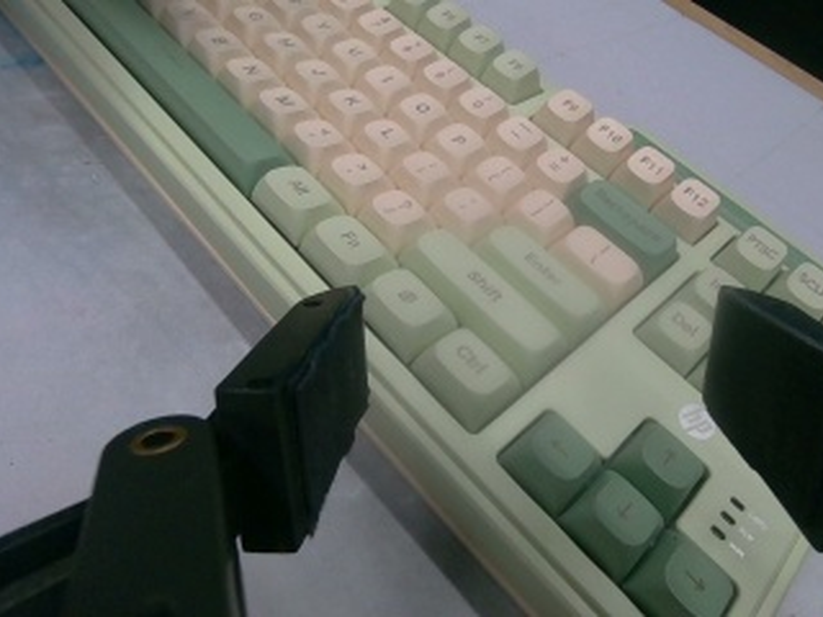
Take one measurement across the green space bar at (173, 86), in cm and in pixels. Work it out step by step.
Physical span: about 1.7 cm
Endpoints: (159, 101), (196, 64)
Span in pixels = sqrt((196 - 159)^2 + (101 - 64)^2) = 52 px
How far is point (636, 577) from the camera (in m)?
0.118
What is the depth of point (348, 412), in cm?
8.8
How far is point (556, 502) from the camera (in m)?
0.124
